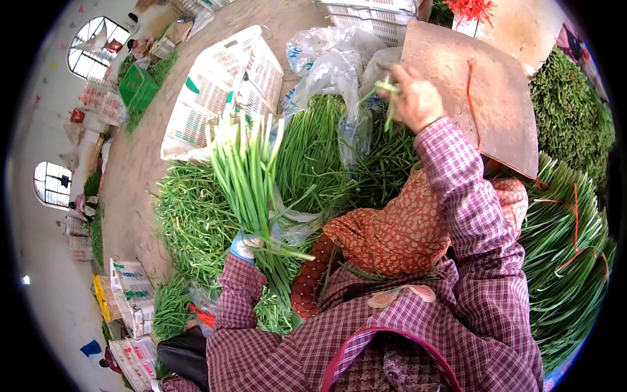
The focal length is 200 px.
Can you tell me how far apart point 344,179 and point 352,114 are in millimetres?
205

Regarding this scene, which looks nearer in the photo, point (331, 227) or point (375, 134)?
point (331, 227)

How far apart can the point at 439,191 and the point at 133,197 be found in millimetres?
1788

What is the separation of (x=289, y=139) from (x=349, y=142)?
0.846 ft

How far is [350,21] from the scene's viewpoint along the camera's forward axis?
690 mm

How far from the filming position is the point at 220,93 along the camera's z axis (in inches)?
38.08

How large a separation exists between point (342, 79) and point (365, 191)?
359 millimetres

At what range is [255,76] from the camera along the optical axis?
730mm

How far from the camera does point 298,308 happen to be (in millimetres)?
417

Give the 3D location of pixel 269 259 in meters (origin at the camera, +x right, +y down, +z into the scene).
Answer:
(-0.091, 0.133, 0.371)

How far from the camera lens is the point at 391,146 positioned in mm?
666

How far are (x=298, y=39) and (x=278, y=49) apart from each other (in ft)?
1.34

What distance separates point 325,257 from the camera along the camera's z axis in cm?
47.6

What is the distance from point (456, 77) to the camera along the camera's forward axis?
0.34m

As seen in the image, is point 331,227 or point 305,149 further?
point 305,149

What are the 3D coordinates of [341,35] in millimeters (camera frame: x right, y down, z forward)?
(105, -636, 628)

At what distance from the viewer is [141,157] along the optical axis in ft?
3.77

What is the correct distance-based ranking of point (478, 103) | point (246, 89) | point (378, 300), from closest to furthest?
point (378, 300) < point (478, 103) < point (246, 89)

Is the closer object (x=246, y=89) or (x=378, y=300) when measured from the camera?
(x=378, y=300)

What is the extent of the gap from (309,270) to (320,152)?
1.399 ft

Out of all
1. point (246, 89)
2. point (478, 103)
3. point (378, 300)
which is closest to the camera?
point (378, 300)

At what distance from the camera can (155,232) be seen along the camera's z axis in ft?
3.12

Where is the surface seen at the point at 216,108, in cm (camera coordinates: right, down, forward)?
(-55.1, -46.5, 95.3)
